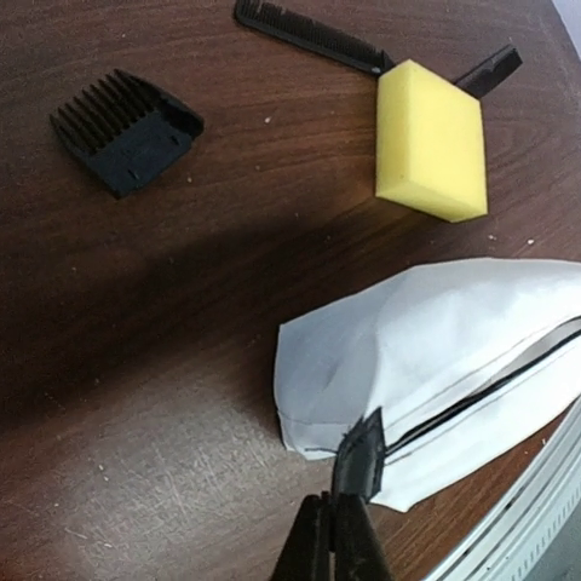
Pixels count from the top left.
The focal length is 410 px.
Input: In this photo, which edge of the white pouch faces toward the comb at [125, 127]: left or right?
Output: left
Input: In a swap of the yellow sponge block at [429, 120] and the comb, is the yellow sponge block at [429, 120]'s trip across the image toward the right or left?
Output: left
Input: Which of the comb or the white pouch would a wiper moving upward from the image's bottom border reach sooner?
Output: the white pouch
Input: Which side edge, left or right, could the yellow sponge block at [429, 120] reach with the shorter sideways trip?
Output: right
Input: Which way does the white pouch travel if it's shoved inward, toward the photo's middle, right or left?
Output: left
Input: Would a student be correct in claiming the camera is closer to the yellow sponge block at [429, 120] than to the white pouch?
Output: no
